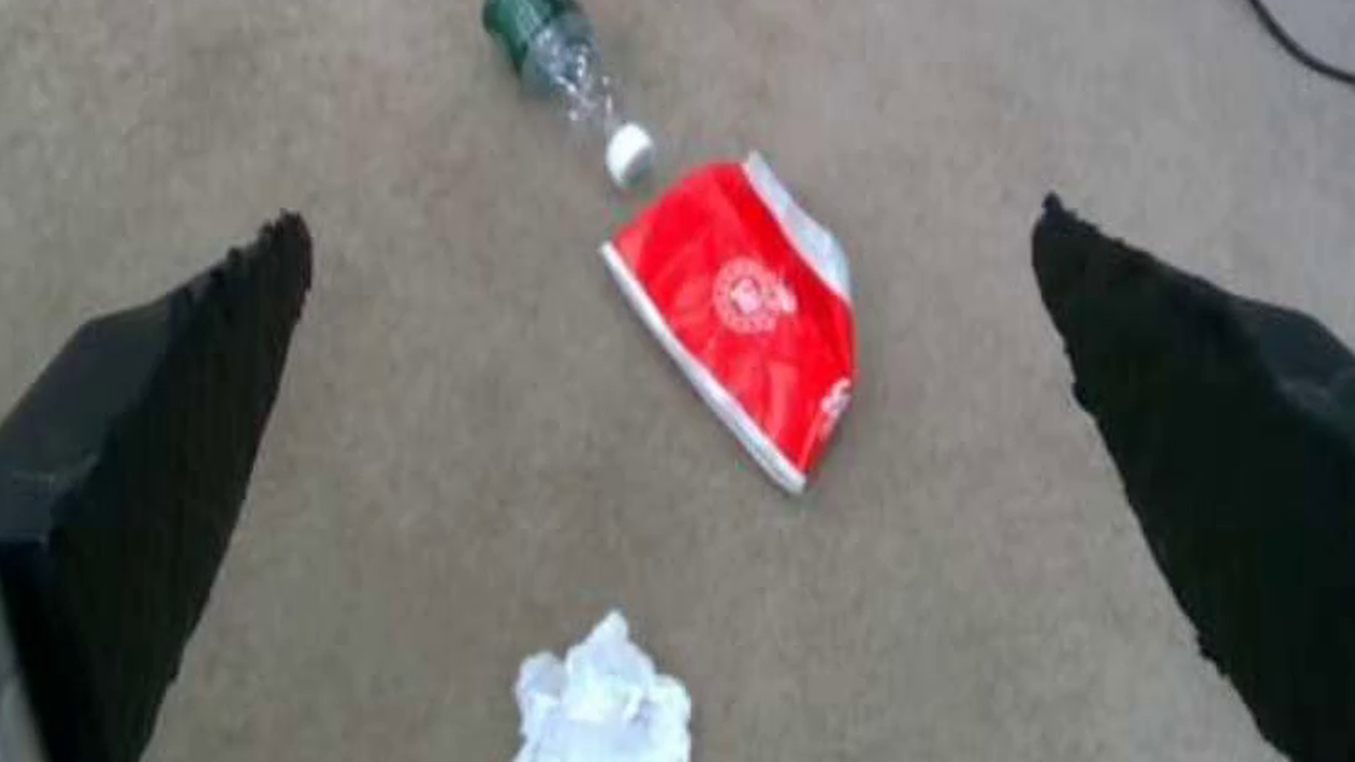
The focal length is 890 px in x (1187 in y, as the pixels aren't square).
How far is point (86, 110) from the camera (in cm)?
61.2
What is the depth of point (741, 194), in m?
0.554
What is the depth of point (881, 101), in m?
0.694
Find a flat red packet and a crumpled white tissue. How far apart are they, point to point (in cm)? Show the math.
Flat red packet: pixel (739, 318), depth ~ 52.7 cm
Crumpled white tissue: pixel (597, 730), depth ~ 40.7 cm
Difference across the image ~ 15.9 cm
Depth difference = 52.7 - 40.7 = 12.0 cm
Total distance = sqrt(difference across the image**2 + depth difference**2) = sqrt(15.9**2 + 12.0**2) = 19.9 cm
